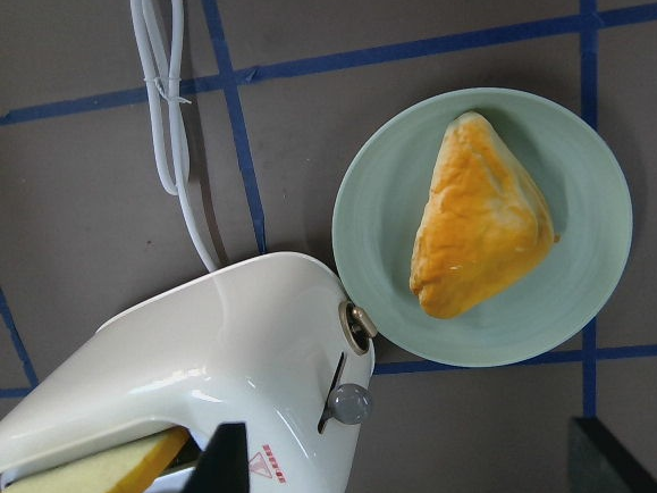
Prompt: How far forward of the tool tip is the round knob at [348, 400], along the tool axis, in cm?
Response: 11.8 cm

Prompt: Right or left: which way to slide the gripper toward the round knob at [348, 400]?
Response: Left

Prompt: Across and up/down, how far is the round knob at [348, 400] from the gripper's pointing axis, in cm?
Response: 2.1 cm left / 3.7 cm down

